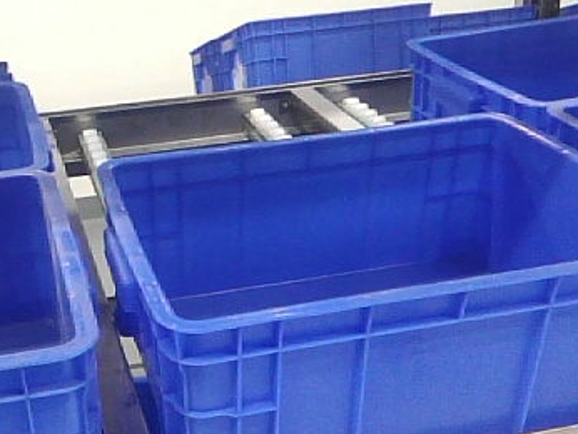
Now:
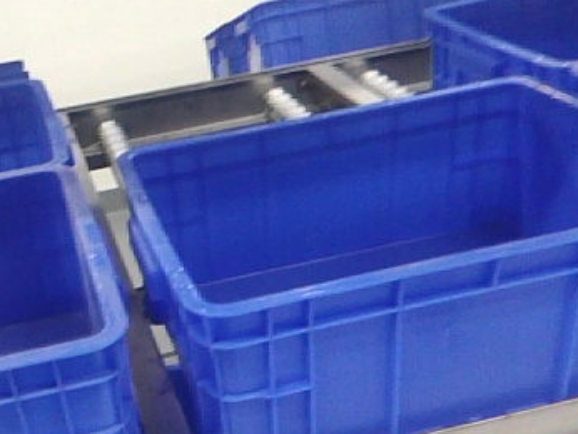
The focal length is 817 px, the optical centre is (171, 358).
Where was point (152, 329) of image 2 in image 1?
[121, 341]
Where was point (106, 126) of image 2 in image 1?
[87, 133]
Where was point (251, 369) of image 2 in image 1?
[218, 387]
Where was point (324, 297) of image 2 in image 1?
[295, 320]
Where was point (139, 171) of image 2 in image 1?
[118, 181]
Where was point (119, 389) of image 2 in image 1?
[85, 400]
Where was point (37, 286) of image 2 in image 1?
[8, 290]
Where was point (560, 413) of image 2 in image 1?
out of view
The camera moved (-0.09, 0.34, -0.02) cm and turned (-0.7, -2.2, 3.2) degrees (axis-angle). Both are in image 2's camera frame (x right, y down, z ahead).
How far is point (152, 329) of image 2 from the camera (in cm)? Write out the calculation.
In image 1: (121, 341)
Lens distortion: small
Without the rotation = (121, 341) rotated by (0.7, 2.2, -3.2) degrees = (151, 333)
Parallax in y = 333 − 329 = 4 px, too small to triangulate
Estimated depth ≈ 81.2 cm
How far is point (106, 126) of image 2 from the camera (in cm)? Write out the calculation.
In image 1: (87, 133)
Lens distortion: small
Without the rotation = (87, 133) rotated by (0.7, 2.2, -3.2) degrees = (106, 127)
Parallax in y = 127 − 126 = 1 px, too small to triangulate
Estimated depth ≈ 137.1 cm
